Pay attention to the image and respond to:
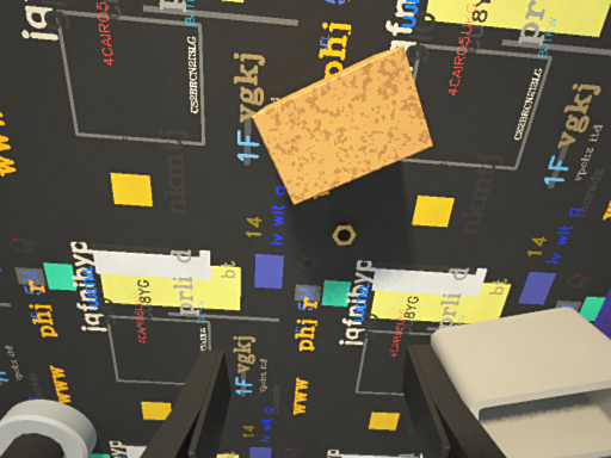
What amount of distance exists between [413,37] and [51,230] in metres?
0.30

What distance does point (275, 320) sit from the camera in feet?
1.03

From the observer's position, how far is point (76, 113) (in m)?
0.24

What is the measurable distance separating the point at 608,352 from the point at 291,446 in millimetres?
300

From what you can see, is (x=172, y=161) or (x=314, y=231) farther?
(x=314, y=231)

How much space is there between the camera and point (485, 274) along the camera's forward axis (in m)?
0.30

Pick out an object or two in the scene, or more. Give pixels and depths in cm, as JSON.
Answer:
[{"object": "box", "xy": [345, 125], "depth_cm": 17.7}, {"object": "bin", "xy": [530, 372], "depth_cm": 26.0}, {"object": "nut", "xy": [345, 239], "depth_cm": 27.9}]

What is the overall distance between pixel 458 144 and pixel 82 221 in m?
0.29

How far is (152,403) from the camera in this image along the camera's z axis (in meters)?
0.35

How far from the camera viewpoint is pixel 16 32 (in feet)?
0.74

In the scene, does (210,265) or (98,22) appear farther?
(210,265)

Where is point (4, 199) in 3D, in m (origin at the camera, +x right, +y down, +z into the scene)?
(-0.227, -0.022, 0.267)

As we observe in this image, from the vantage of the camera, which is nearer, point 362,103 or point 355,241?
point 362,103

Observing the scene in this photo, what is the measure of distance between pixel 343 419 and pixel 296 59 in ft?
1.10

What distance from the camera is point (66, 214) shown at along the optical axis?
272 millimetres

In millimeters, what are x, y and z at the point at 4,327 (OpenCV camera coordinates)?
(-266, 87, 312)

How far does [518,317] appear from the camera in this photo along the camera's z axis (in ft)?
1.02

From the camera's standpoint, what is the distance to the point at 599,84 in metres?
0.24
